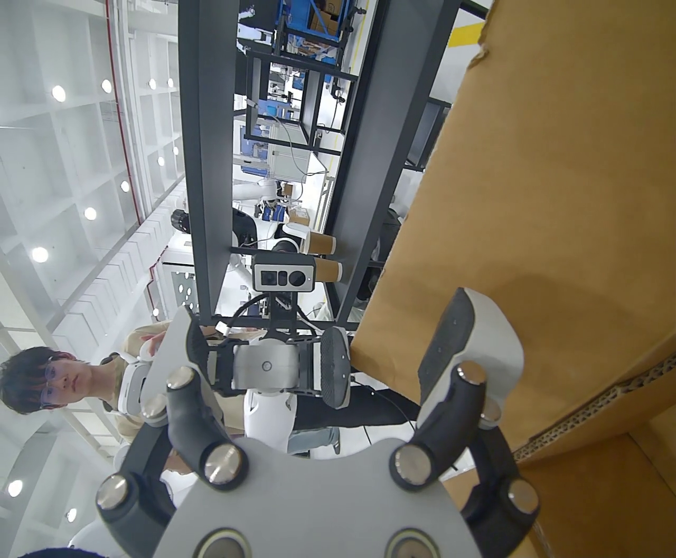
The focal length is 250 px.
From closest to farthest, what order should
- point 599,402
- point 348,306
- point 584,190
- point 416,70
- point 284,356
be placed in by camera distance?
point 584,190, point 599,402, point 284,356, point 416,70, point 348,306

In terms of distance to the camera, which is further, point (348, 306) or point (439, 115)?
point (439, 115)

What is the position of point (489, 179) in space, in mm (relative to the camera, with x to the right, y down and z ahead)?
(69, -44, 109)

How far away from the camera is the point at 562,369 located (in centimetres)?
11.2

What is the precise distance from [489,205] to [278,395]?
1.094ft

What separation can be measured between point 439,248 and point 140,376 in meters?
0.900

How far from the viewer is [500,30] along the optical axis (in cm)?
9.2

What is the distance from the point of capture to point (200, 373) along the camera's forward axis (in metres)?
0.083

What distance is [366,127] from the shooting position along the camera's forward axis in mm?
564

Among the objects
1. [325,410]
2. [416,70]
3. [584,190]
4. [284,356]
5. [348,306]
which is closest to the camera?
[584,190]

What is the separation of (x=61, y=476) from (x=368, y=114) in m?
5.717

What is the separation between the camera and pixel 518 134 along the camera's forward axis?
0.098 meters

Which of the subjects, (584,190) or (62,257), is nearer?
(584,190)

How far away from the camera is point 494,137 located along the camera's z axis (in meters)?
0.105

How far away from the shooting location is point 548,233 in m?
0.097

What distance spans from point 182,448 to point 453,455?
2.57 inches

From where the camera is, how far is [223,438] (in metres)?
0.065

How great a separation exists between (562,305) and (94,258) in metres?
5.651

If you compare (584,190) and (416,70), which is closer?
(584,190)

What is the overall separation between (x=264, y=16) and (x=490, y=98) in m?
2.802

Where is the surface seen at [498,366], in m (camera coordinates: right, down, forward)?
(0.049, 0.026, 0.073)

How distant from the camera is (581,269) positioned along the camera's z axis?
93mm

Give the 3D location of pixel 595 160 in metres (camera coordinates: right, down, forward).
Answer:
(0.093, -0.042, 0.082)
